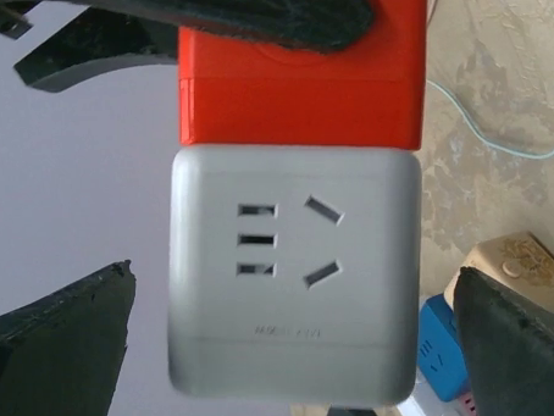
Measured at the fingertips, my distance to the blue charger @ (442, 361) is 11 inches.
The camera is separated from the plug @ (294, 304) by 4 inches.
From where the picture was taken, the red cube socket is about 5 inches away.
